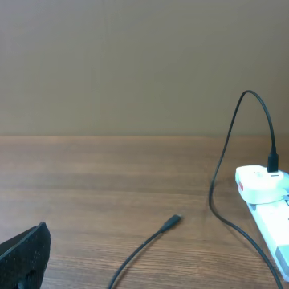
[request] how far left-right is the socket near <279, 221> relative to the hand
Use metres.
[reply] Right by 0.127 m
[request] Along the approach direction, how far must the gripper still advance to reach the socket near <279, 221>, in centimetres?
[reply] 18.2 cm
